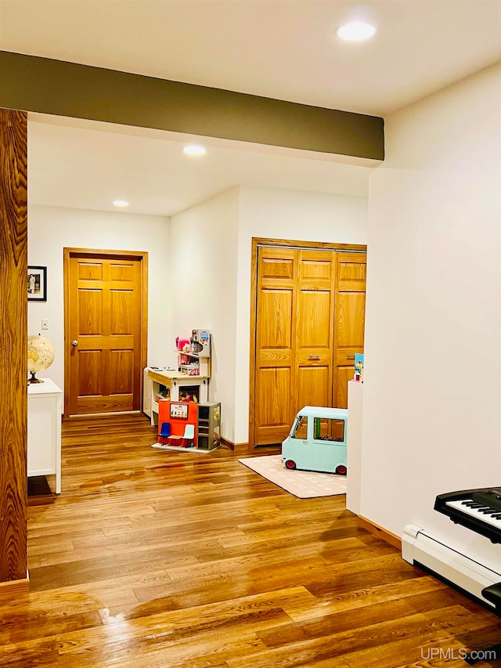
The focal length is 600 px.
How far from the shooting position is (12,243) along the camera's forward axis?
2816mm

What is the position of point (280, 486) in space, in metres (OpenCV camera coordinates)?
(0.23, 1.18, 4.64)

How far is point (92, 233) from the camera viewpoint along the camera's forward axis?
7191 mm

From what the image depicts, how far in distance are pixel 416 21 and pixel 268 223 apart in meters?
3.42

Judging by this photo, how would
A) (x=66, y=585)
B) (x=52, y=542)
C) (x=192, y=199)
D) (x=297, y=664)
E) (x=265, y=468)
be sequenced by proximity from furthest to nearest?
(x=192, y=199) → (x=265, y=468) → (x=52, y=542) → (x=66, y=585) → (x=297, y=664)

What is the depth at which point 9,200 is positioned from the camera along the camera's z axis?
2807 millimetres

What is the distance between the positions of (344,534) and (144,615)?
1.44 m

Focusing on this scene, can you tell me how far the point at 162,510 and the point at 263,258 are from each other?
264 cm

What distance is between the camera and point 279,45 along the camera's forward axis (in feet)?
8.41

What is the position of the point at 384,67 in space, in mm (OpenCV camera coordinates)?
(624, -1237, 2789)

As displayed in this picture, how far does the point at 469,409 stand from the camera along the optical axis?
2924mm

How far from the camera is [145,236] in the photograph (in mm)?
7496

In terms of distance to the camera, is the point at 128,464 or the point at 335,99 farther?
the point at 128,464

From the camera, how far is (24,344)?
2883 millimetres

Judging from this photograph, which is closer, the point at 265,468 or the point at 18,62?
the point at 18,62

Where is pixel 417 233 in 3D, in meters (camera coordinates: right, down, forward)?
(0.92, -0.55, 3.29)

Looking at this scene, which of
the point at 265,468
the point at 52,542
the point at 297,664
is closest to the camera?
the point at 297,664

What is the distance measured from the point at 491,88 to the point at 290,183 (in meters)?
2.82

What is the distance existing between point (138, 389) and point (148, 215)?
2191 millimetres

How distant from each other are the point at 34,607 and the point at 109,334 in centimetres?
495

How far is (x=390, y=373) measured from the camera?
11.5 feet

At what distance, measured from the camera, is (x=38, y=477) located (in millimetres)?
4902

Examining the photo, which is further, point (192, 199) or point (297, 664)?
point (192, 199)
